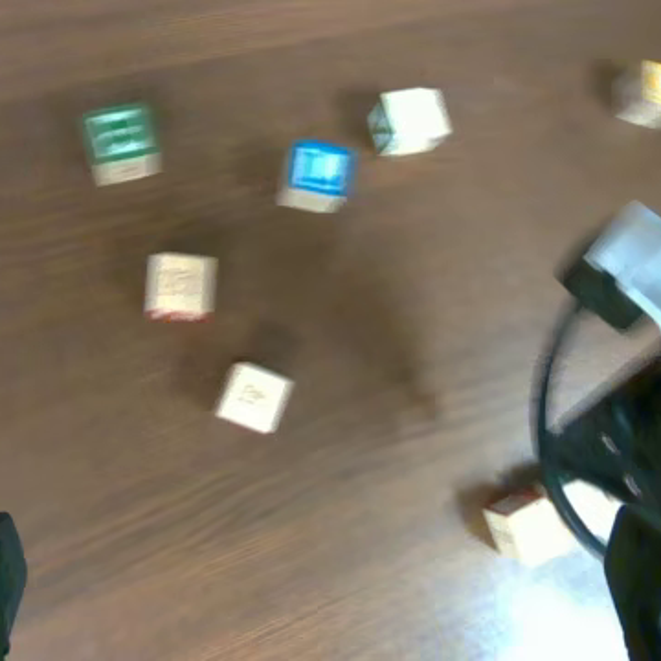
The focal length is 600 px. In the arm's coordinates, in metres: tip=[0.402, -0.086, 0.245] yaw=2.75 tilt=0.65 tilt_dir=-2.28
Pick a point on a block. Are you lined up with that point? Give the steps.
Block: at (120, 129)
Spot straight below the gripper: (211, 458)
Error right in the picture ≈ -0.058 m
Error up in the picture ≈ 0.177 m
Picture right, in the arm's axes = (cos(yaw), sin(yaw)) = (cos(2.75), sin(2.75)) = (-0.924, 0.382)
Picture up, in the arm's axes = (-sin(yaw), cos(yaw)) = (-0.382, -0.924)
Move = error right * picture right + error up * picture up = -0.058 * (-0.924, 0.382) + 0.177 * (-0.382, -0.924) = (-0.014, -0.186) m
New position = tip + move = (0.402, -0.086) + (-0.014, -0.186) = (0.388, -0.272) m
Distance to move = sqrt((-0.014)^2 + (-0.186)^2) = 0.187 m
Lined up (within 0.02 m)? 0.187 >= 0.02, so no
